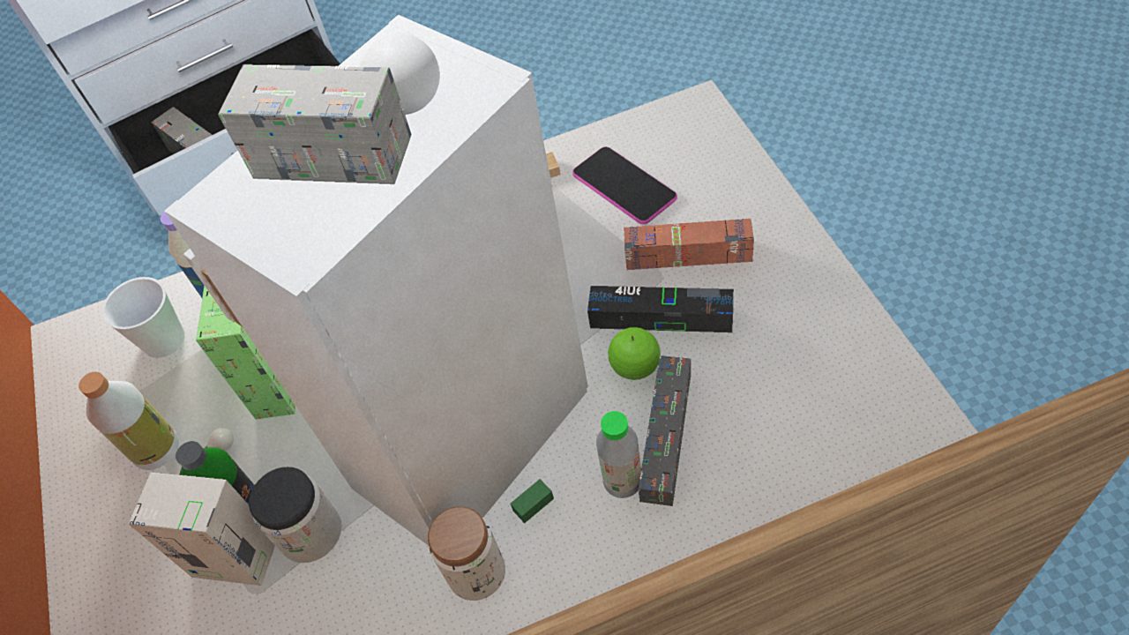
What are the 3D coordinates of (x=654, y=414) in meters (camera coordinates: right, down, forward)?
(0.109, 0.119, 1.185)

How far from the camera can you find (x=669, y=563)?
3.656ft

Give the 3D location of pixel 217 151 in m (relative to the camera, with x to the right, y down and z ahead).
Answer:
(-0.852, -0.408, 2.384)

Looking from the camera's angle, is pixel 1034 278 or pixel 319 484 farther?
pixel 1034 278

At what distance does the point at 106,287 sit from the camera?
99.54 inches

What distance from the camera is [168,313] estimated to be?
132.8 cm

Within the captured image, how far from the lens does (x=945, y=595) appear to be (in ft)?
3.555

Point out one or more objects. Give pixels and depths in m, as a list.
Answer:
- cup [138, 309]: 1.368 m
- bottle [129, 421]: 1.181 m

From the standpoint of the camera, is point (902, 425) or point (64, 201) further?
point (64, 201)

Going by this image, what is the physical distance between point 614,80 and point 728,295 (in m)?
1.633

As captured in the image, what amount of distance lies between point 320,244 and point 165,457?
0.652m

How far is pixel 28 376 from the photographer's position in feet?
4.463

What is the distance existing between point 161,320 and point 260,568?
0.385 metres

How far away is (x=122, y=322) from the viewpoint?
1345 mm

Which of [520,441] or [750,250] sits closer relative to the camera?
[520,441]

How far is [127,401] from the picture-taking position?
1.177 m

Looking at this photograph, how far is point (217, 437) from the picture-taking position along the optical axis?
49.07 inches

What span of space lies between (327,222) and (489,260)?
7.53 inches
